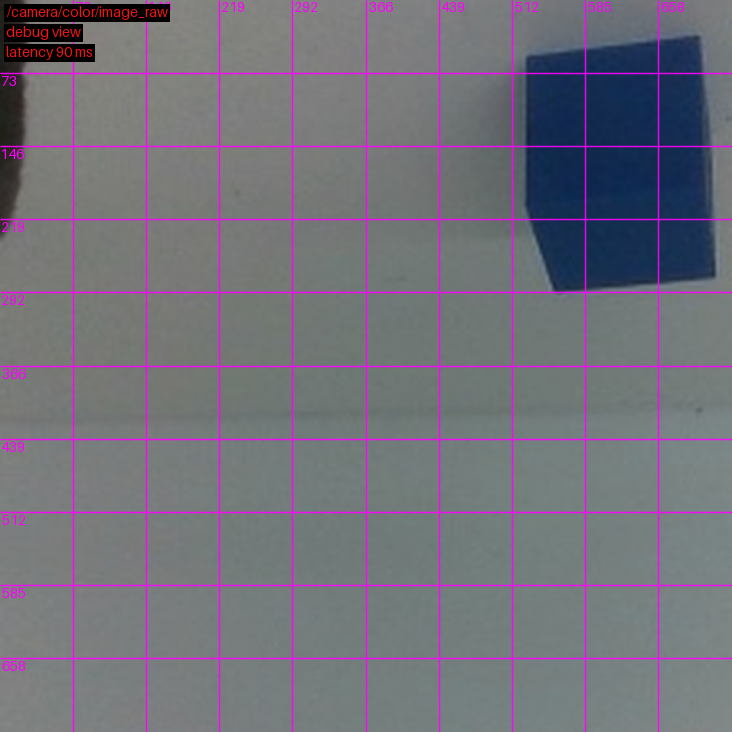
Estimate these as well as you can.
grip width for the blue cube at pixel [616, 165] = 5.1 centimeters
